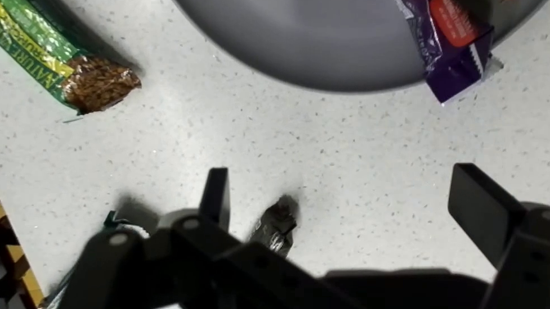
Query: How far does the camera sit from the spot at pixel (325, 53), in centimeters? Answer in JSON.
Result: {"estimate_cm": 26.3}
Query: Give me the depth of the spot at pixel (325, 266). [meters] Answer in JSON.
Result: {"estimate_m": 0.333}
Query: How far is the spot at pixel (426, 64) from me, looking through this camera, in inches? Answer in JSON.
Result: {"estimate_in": 9.8}
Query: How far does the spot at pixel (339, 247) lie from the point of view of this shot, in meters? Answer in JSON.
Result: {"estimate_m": 0.325}
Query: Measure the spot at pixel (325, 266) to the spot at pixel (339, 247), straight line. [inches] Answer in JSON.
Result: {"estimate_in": 0.8}
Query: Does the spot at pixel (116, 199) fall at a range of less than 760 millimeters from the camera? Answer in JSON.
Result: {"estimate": true}
